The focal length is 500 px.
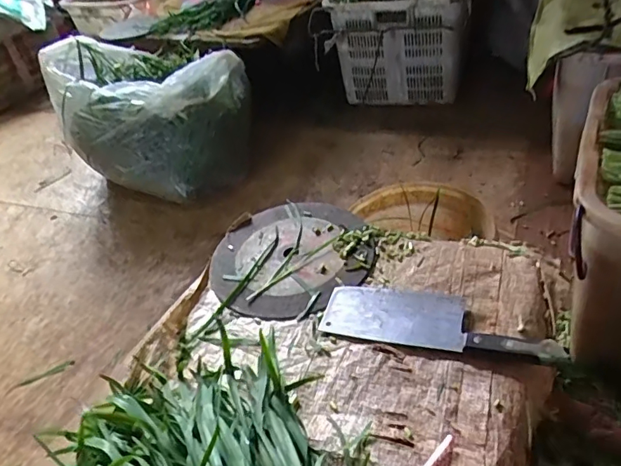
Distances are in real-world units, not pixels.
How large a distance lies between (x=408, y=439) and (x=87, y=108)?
3.978 ft

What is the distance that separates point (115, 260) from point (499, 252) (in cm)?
98.2

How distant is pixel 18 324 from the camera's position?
3.807 ft

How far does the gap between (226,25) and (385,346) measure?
1.320 m

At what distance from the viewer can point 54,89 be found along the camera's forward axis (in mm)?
1341

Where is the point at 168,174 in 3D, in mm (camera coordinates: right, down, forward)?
(-383, -157, 1358)

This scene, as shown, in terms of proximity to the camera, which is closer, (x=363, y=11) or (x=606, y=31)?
(x=606, y=31)

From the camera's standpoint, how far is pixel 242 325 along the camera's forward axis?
0.680m

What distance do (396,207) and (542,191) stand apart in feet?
1.659

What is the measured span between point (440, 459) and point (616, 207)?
0.405m

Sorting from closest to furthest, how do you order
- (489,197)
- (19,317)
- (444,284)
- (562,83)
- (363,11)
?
(444,284) < (562,83) < (19,317) < (489,197) < (363,11)

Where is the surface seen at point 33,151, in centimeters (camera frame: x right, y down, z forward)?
(-100.2, -29.6, 184.8)

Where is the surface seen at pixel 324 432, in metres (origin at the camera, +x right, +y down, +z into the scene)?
(0.015, 0.211, 0.527)

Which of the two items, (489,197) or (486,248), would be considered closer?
(486,248)

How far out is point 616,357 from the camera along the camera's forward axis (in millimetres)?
763

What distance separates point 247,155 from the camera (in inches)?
59.27

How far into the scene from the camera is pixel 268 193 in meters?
1.473

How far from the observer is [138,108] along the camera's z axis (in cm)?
133.7

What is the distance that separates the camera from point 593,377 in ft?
2.632

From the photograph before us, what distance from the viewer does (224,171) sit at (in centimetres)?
147.1

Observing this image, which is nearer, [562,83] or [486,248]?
[486,248]

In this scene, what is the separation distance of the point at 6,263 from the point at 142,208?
1.209ft

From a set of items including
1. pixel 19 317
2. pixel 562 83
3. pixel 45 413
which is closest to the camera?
pixel 45 413
